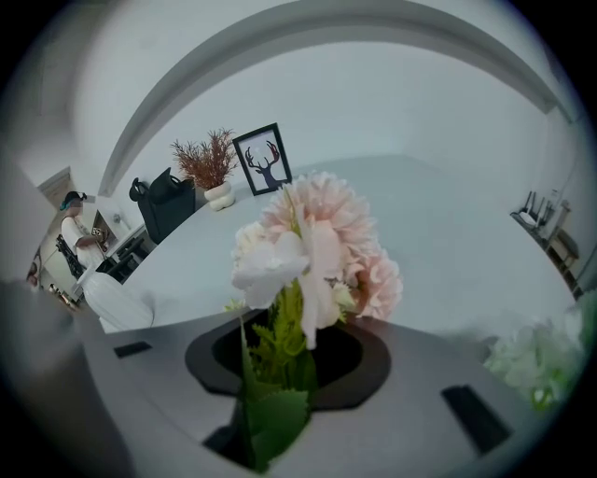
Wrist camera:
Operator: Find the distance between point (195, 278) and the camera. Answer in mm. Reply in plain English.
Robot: I'd estimate 220 mm.
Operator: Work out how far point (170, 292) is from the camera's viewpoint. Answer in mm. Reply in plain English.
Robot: Depth: 206 mm.
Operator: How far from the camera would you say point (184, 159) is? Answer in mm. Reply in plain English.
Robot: 365 mm, roughly.
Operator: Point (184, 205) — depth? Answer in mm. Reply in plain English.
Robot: It's about 681 mm away.
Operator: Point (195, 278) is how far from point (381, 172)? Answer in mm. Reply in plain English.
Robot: Somewhere around 558 mm.
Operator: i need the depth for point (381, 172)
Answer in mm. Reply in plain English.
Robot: The depth is 376 mm.
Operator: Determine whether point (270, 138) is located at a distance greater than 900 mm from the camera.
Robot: Nope
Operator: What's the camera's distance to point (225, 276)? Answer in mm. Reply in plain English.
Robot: About 206 mm.
